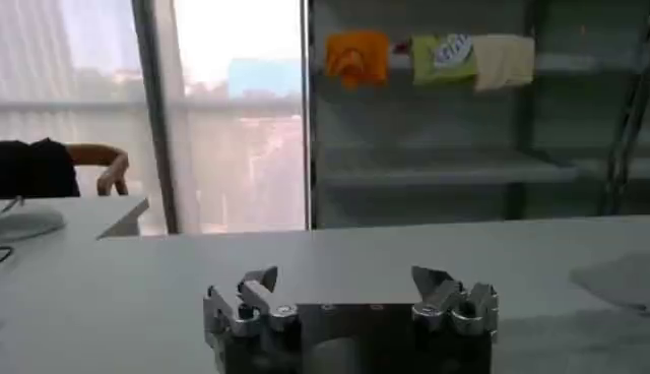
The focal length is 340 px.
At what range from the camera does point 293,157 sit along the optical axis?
5.305 ft

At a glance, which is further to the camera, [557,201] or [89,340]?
[557,201]

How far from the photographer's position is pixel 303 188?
1.671 meters

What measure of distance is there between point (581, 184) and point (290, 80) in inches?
52.53

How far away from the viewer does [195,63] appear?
1.504m

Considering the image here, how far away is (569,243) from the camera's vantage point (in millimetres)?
488

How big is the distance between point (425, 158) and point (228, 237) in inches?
36.94

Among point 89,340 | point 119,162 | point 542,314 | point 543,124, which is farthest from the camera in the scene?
point 543,124

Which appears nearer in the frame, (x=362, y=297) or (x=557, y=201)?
(x=362, y=297)

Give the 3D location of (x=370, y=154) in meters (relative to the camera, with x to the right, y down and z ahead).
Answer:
(0.171, -0.141, 1.304)

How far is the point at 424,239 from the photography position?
503 mm

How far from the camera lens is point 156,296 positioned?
14.65 inches

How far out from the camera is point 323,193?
145.2 centimetres

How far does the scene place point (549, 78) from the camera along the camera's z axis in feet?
4.446

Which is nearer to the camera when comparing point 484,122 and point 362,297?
point 362,297

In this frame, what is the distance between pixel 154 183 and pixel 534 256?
5.479 ft

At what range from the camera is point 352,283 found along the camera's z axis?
39.6 centimetres

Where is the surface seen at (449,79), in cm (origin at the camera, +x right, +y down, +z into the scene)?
(36.8, -33.2, 99.5)

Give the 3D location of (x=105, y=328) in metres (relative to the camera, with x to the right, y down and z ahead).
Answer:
(-0.215, 0.134, 0.323)

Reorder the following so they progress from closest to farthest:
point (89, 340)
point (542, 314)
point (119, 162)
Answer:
point (89, 340), point (542, 314), point (119, 162)

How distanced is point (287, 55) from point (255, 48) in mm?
147

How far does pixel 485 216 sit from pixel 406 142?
0.514 metres

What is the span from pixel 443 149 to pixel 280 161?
29.40 inches
